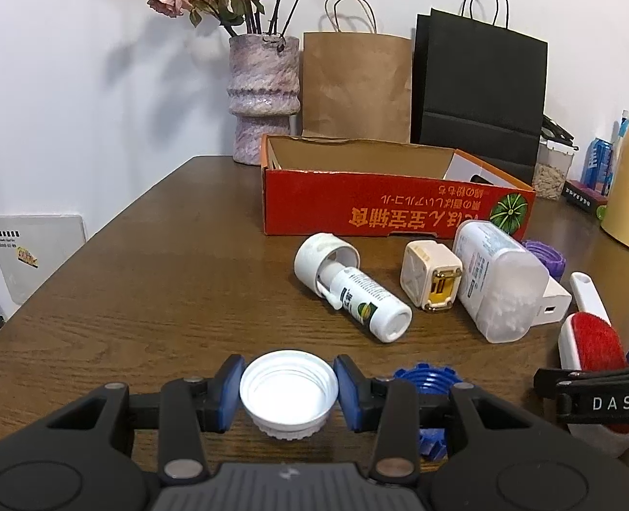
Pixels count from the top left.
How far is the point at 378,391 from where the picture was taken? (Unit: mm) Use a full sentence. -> From where the picture was taken, the point at 378,391 is about 104mm away.
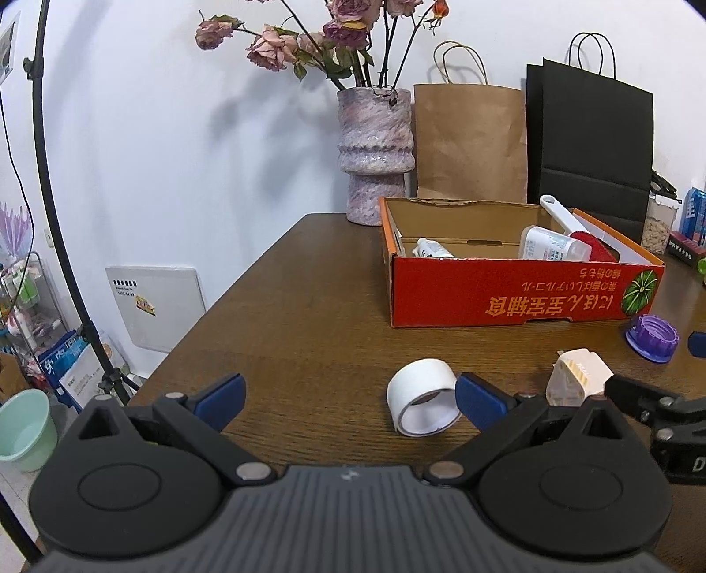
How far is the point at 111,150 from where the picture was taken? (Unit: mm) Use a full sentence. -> From where the picture was taken, the point at 111,150 is about 691mm away.
